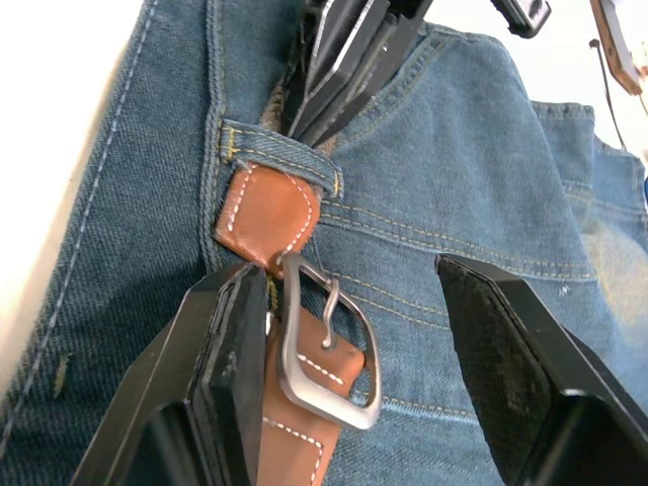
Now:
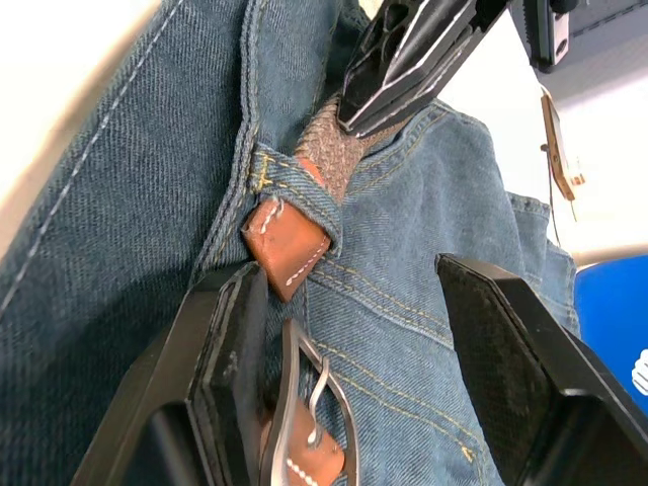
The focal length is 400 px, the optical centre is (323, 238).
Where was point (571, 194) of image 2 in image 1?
[637, 88]
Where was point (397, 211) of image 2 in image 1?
[400, 145]
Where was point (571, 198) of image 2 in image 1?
[638, 92]
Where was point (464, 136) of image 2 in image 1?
[472, 56]
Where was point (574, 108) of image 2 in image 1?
out of view
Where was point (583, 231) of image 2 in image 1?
out of view
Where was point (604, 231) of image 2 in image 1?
out of view
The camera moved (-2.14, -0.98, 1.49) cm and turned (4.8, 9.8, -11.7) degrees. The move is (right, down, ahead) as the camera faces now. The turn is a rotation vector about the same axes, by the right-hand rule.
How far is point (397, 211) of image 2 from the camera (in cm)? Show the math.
Match in image 1: (400, 145)
Lens distortion: small
Corrected for the turn = (400, 145) rotated by (-4.8, -9.8, 11.7) degrees = (344, 191)
Disparity in x = 344 − 397 = -53 px
Pixels from centre = 344 − 323 = 21 px
Depth = (focal length × move right − pixels from centre × move ahead) / disparity = (400 × (-2.14) − 21 × 1.49) / (-53) = (-856 − 31.29) / (-53) = -887.29 / (-53) = 16.7 cm
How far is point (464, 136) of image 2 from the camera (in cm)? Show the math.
Match in image 1: (472, 56)
Lens distortion: small
Corrected for the turn = (472, 56) rotated by (-4.8, -9.8, 11.7) degrees = (423, 127)
Disparity in x = 423 − 464 = -41 px
Pixels from centre = 423 − 323 = 100 px
Depth = (focal length × move right − pixels from centre × move ahead) / disparity = (400 × (-2.14) − 100 × 1.49) / (-41) = (-856 − 149) / (-41) = -1005 / (-41) = 24.5 cm
